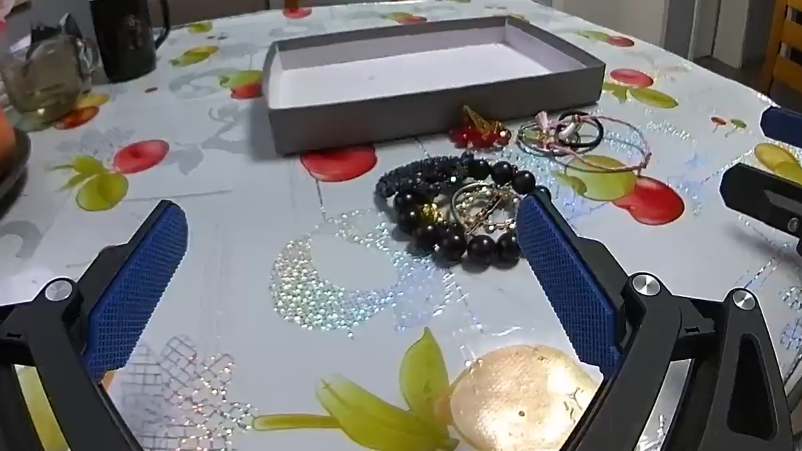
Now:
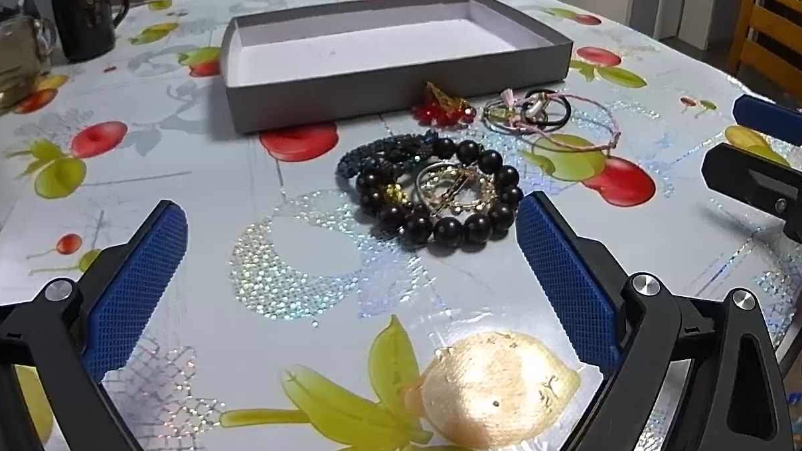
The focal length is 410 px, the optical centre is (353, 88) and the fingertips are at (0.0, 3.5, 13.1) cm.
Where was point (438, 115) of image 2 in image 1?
[474, 137]
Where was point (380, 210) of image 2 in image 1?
[416, 228]
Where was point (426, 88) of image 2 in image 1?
[463, 111]
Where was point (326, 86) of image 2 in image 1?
[365, 109]
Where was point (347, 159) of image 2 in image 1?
[385, 180]
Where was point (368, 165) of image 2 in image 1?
[406, 185]
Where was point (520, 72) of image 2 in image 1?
[554, 94]
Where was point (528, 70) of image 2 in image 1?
[562, 92]
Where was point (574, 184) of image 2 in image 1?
[605, 204]
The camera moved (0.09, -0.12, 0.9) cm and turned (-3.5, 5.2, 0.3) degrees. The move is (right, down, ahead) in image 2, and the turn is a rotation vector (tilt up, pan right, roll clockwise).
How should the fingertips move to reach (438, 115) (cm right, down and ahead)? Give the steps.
Same point in image 1: (474, 137)
Lens distortion: small
Without the rotation = (474, 137) rotated by (3.5, -5.2, -0.3) degrees = (434, 110)
Shift in y = 110 − 115 = -5 px, too small to triangulate
Depth ≈ 28.9 cm
Right of the camera = (x − centre x) × depth / focal length = (438 − 353) × 28.9 / 410 = 6.0 cm
Down from the camera = (y − centre y) × depth / focal length = (115 − 88) × 28.9 / 410 = 1.9 cm
Offset = (right, down, depth) − fingertips = (6.0, 1.9, 28.9) − (0.0, 3.5, 13.1) = (6.0, -1.6, 15.8) cm
If I closed now, would that point be between the fingertips? no
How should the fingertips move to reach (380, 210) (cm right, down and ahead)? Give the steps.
Same point in image 1: (416, 228)
Lens distortion: too large to triangulate
Depth ≈ 20.1 cm
Right of the camera ≈ 1.4 cm
Down from the camera ≈ 6.2 cm
Offset = (right, down, depth) − fingertips = (1.4, 6.2, 20.1) − (0.0, 3.5, 13.1) = (1.4, 2.7, 7.0) cm
If I closed now, would that point be between the fingertips? no
